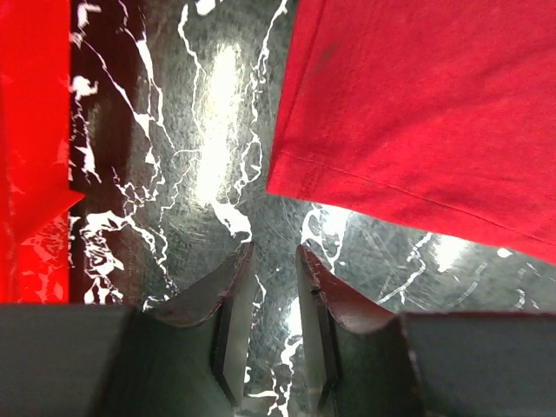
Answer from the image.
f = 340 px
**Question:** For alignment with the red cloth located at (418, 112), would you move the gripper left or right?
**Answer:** Right.

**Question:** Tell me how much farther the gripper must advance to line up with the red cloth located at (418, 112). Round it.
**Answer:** 6 centimeters.

